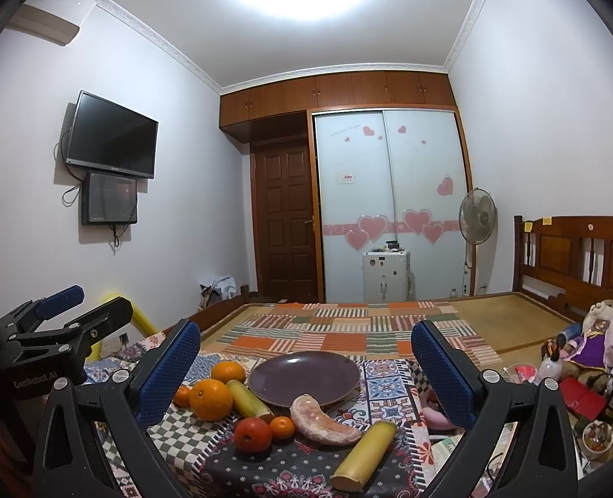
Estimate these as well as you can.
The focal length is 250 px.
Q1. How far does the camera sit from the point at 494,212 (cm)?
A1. It's 155.6 cm away.

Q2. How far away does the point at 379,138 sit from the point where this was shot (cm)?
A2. The depth is 217.0 cm.

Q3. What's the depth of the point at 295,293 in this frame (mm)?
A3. Close to 3054 mm.

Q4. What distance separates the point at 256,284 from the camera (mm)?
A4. Roughly 3174 mm from the viewpoint.

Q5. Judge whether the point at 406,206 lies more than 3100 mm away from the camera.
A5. no

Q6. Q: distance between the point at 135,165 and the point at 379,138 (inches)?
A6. I'd say 81.0 in.

